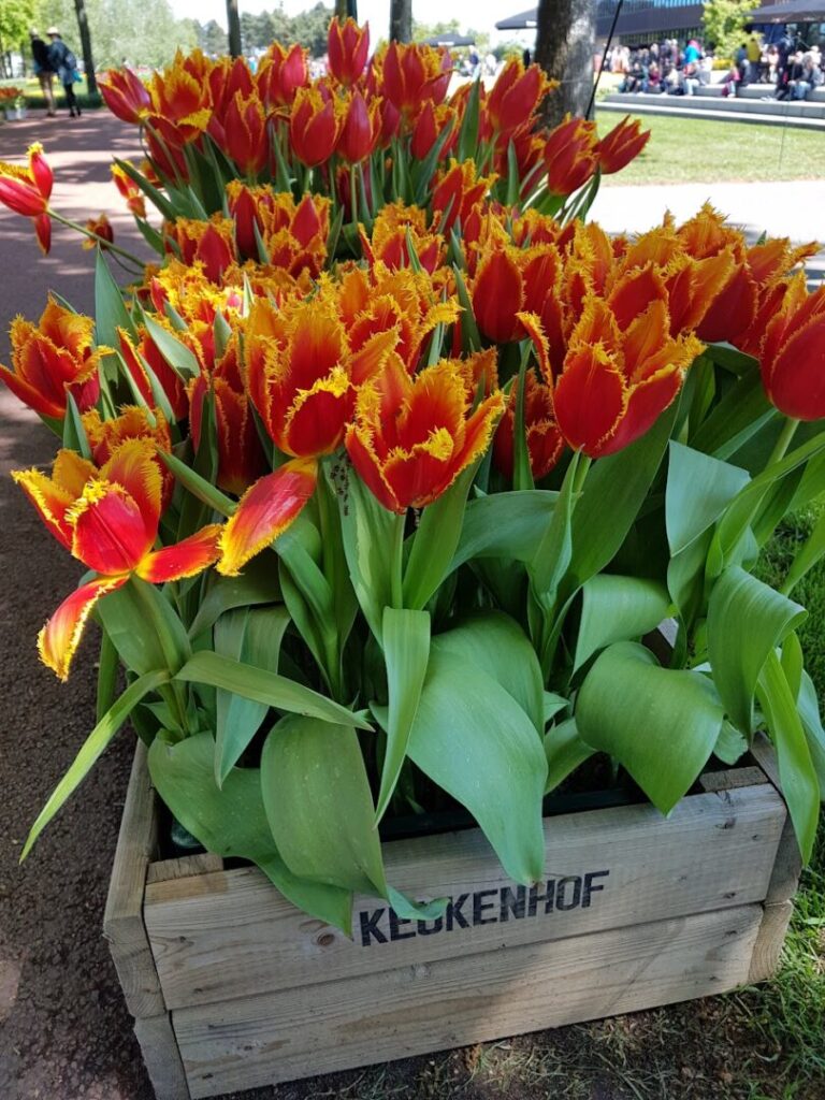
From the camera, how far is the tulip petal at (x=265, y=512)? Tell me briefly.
1016 mm from the camera.

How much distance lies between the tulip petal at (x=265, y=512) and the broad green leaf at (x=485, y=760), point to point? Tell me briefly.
Straight line: 276 mm.

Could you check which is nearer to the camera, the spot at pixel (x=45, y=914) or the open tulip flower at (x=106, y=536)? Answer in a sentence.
That's the open tulip flower at (x=106, y=536).

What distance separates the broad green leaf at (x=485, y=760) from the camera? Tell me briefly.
Approximately 1143 mm.

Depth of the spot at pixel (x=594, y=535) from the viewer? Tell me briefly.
Depth: 1204 mm.

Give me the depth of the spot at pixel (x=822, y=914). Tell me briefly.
1569 mm, roughly.

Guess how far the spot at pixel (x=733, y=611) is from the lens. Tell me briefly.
About 1163 mm from the camera.

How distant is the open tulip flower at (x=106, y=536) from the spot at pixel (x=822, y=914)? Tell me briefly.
Roughly 945 mm.

